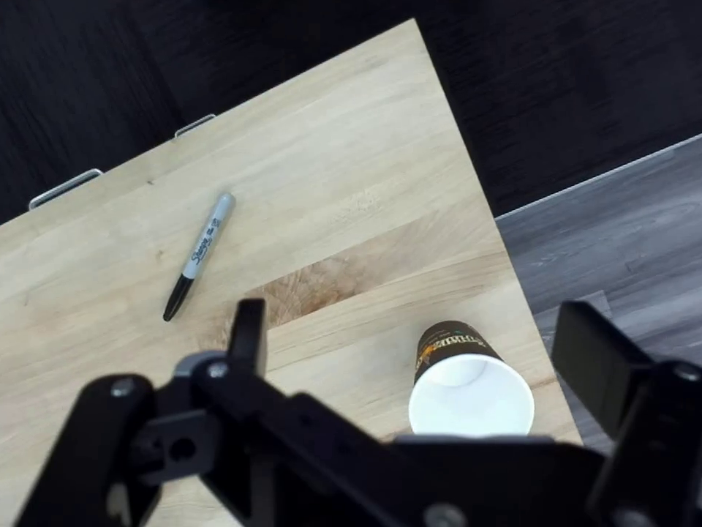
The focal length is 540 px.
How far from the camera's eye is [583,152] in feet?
4.192

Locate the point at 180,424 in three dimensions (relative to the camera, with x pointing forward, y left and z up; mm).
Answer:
(109, 36, -34)

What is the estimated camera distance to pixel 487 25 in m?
1.214

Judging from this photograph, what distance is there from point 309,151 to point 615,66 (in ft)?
3.401

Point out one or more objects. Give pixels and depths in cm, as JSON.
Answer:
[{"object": "cup", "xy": [470, 395], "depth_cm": 47.3}]

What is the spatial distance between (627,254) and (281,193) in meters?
1.128

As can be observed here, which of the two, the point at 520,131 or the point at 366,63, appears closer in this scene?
the point at 366,63

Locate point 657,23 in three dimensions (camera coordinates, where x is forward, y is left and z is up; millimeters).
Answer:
(1200, -649, 513)

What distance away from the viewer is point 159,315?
501 mm

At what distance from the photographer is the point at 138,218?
1.569ft

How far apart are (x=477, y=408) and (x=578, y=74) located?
1.028 m

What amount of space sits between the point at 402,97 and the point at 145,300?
0.298 m

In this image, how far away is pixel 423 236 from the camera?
0.474 m

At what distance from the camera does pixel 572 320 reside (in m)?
0.157

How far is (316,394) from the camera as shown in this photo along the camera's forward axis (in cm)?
51.5

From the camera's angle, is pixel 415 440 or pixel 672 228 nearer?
pixel 415 440

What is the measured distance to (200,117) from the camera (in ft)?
4.259

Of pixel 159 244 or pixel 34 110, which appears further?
pixel 34 110
